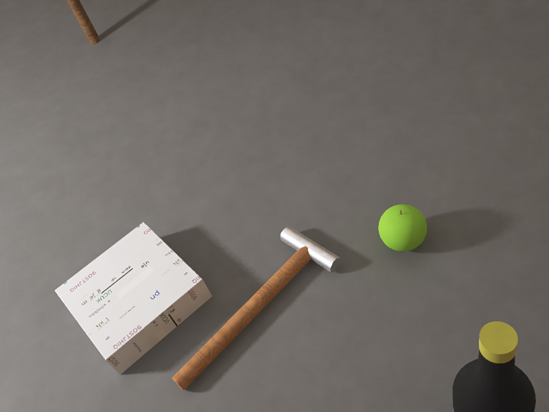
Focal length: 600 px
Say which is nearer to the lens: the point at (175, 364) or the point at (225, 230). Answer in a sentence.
The nearer to the camera, of the point at (175, 364) and the point at (225, 230), is the point at (175, 364).
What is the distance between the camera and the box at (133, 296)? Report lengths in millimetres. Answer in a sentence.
The box at (133, 296) lies at roughly 935 mm from the camera.
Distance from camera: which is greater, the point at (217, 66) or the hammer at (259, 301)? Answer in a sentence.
Comparing the point at (217, 66) with the hammer at (259, 301), the object at greater depth is the point at (217, 66).
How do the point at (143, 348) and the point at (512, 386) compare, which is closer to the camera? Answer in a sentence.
The nearer to the camera, of the point at (143, 348) and the point at (512, 386), is the point at (512, 386).
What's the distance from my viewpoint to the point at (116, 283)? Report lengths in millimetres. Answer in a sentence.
Measured from the camera, the point at (116, 283) is 961 mm away.
